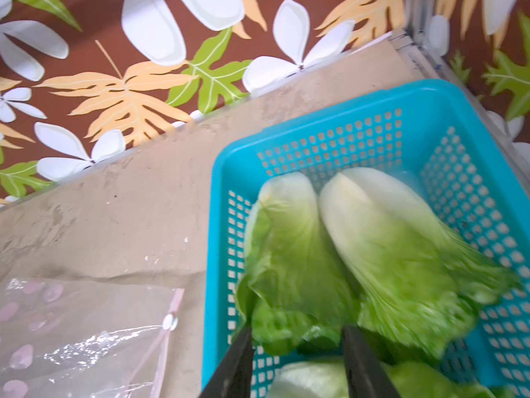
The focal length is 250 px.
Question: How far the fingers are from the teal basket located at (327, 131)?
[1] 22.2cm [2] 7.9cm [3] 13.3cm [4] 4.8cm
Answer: [1]

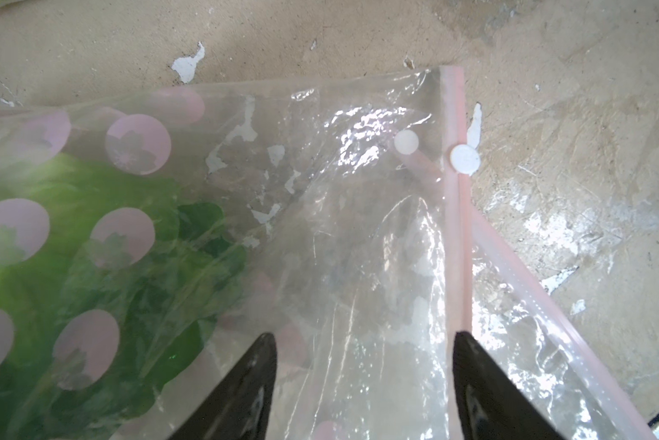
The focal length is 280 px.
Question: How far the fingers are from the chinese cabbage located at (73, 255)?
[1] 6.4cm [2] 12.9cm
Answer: [2]

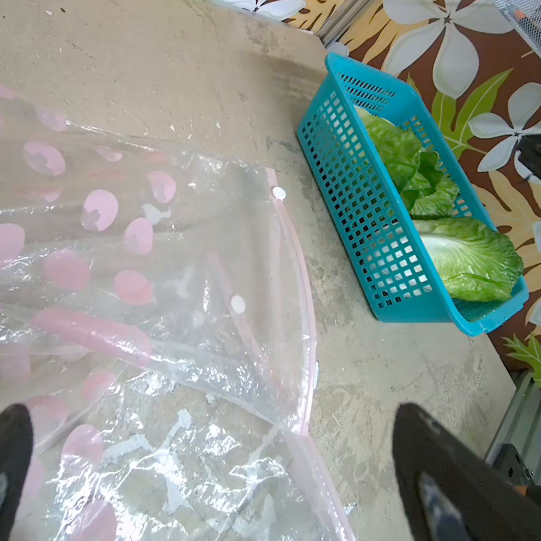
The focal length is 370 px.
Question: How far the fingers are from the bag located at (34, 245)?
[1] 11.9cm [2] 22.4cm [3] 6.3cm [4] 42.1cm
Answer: [2]

